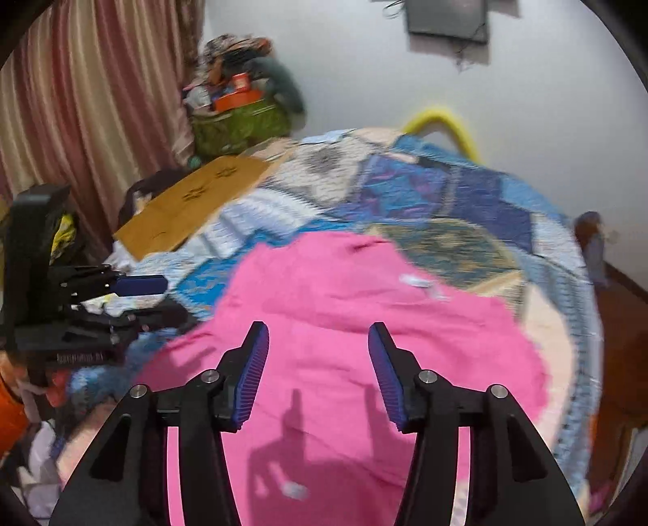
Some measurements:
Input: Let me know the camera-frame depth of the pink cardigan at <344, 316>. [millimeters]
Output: The depth is 227 mm.
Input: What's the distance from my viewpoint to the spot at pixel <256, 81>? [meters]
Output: Approximately 1.189 m.
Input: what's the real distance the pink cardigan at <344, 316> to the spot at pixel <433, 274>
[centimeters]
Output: Somewhere around 12.6 cm.
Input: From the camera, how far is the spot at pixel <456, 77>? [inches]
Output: The spot at pixel <456, 77> sits about 32.0 in away.
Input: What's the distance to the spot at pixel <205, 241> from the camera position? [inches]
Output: 18.9 in, roughly.
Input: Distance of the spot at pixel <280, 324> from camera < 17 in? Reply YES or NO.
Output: YES
